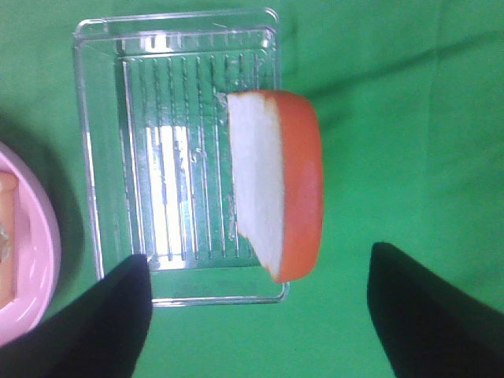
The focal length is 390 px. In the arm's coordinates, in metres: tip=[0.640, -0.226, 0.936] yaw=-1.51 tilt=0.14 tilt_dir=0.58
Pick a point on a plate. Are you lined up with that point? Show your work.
Plate: pixel (37, 247)
Going straight down, the gripper lands at: (260, 192)
Offset right in the image ≈ -0.180 m
Offset up in the image ≈ -0.076 m
Image right, in the arm's axes = (cos(yaw), sin(yaw)) = (cos(-1.51), sin(-1.51)) = (0.061, -0.998)
Image up, in the arm's axes = (-sin(yaw), cos(yaw)) = (0.998, 0.061)
Move = offset right * image right + offset up * image up = -0.180 * (0.061, -0.998) + (-0.076) * (0.998, 0.061) = (-0.087, 0.175) m
New position = tip + move = (0.640, -0.226) + (-0.087, 0.175) = (0.553, -0.051) m
Distance to move = sqrt((-0.087)^2 + 0.175^2) = 0.195 m
Lined up (within 0.02 m)? 0.195 >= 0.02, so no
